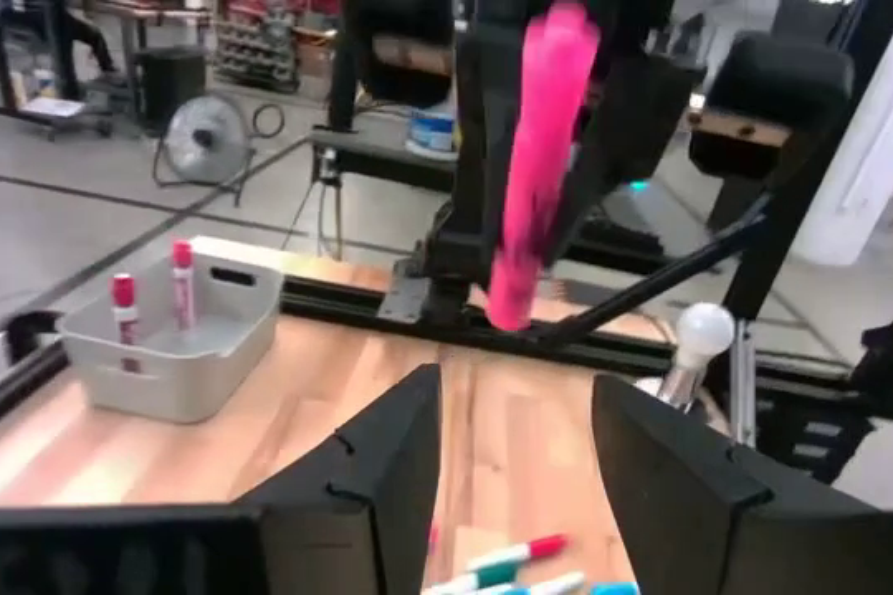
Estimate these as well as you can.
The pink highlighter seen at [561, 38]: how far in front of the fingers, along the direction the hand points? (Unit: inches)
1.8 inches
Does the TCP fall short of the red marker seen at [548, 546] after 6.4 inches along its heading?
yes
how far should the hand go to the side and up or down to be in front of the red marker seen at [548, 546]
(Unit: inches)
right 2.1 inches, down 11.0 inches
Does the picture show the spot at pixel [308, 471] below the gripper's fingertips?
yes
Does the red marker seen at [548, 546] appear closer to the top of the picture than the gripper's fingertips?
no
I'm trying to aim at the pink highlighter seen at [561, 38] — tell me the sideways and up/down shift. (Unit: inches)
right 0.5 inches, up 2.8 inches
